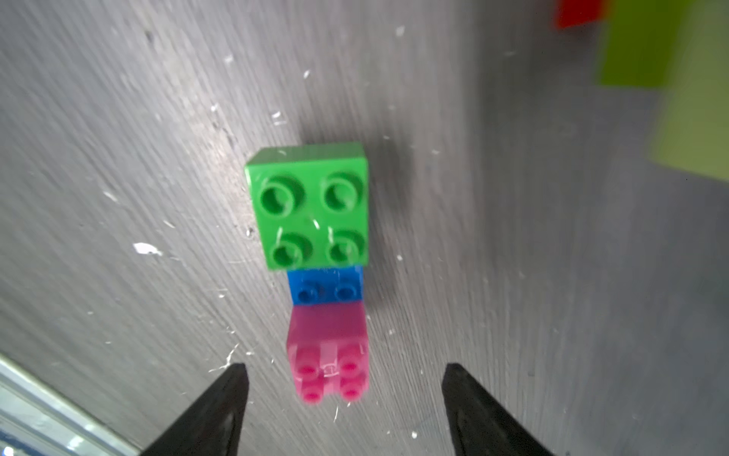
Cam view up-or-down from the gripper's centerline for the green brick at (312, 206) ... up
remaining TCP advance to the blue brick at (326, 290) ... 2.0 cm
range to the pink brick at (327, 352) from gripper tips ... 1.3 cm
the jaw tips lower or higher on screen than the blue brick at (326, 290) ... lower
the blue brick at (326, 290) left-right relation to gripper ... left
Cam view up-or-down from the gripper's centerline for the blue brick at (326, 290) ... up
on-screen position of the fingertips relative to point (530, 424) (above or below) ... above
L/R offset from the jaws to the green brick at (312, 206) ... left 1.2 cm
